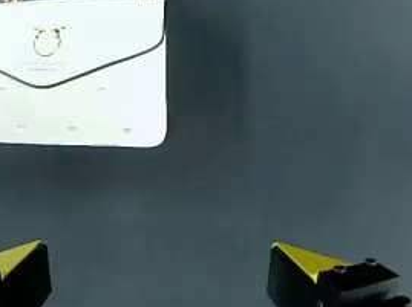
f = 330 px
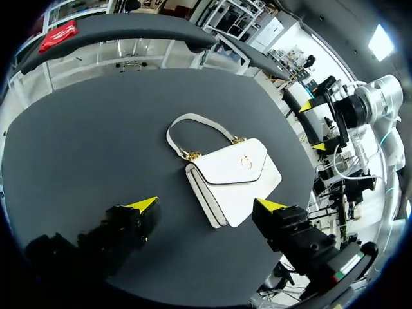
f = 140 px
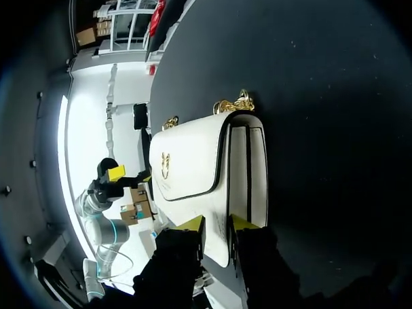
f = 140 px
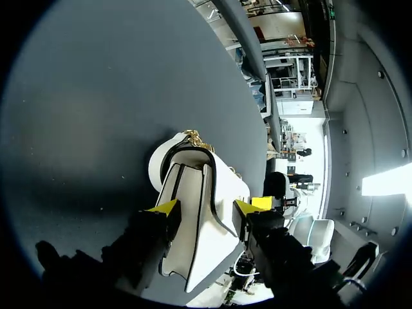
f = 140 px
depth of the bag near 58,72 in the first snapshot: 22.9 cm
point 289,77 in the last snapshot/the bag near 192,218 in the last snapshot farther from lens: point 289,77 in the last snapshot
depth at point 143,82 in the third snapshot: 285.0 cm
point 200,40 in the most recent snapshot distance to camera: 20.4 cm
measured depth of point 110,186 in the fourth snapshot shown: 10.0 cm
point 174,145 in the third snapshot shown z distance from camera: 16.4 cm
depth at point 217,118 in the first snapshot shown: 32.0 cm
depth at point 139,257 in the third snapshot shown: 225.4 cm
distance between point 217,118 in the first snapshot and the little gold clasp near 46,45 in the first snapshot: 17.5 cm
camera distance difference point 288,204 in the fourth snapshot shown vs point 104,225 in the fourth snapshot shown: 16.3 cm
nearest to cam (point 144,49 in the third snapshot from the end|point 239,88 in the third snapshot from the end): point 239,88 in the third snapshot from the end
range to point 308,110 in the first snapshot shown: 33.4 cm
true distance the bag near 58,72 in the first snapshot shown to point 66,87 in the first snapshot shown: 1.5 cm
